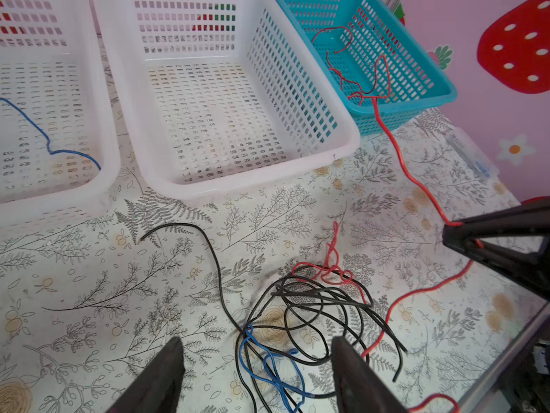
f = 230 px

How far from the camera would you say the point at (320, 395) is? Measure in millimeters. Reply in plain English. Maybe 258 millimetres.
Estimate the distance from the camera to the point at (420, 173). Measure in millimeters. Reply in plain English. Approximately 482 millimetres.
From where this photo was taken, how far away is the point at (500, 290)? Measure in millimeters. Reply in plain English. About 410 millimetres from the camera.
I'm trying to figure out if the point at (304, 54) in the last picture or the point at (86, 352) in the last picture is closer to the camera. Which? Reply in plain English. The point at (86, 352) in the last picture is nearer.
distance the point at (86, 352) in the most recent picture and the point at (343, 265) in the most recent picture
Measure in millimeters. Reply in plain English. Straight line: 322 millimetres.
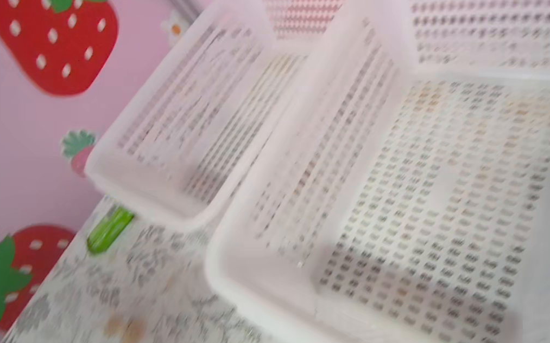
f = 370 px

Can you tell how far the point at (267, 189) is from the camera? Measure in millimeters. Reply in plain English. It's 336 millimetres away.
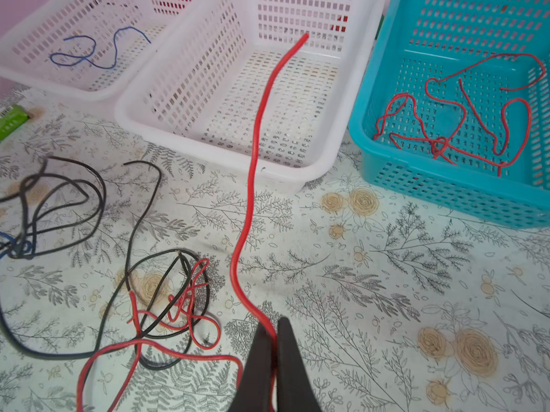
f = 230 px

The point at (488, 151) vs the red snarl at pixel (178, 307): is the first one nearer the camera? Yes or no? no
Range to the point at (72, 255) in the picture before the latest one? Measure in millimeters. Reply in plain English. It's 636 millimetres away.
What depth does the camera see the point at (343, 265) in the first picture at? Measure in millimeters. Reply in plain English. About 342 millimetres from the camera.
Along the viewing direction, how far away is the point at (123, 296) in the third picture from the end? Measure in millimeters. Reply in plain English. It's about 243 millimetres away.
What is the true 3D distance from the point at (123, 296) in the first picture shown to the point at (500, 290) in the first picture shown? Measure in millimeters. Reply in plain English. It's about 575 millimetres.
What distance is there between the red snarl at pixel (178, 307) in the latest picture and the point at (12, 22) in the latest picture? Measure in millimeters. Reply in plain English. Roughly 704 millimetres in a straight line.
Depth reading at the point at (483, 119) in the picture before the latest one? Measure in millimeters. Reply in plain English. About 341 millimetres from the camera.
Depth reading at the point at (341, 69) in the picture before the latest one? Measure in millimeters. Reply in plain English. 376 millimetres or so.
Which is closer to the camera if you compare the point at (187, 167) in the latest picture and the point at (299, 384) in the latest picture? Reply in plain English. The closer one is the point at (299, 384) in the latest picture.
